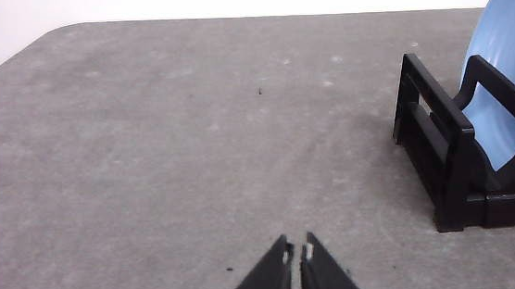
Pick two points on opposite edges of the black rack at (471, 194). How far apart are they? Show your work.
Physical span ~ 13.1 cm
Edge pixels: (478, 55), (492, 227)
Span in the image = sqrt((492 - 478)**2 + (227 - 55)**2) = 173 px
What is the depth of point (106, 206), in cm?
31.0
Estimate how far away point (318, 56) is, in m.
0.54
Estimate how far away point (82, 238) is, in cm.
28.4
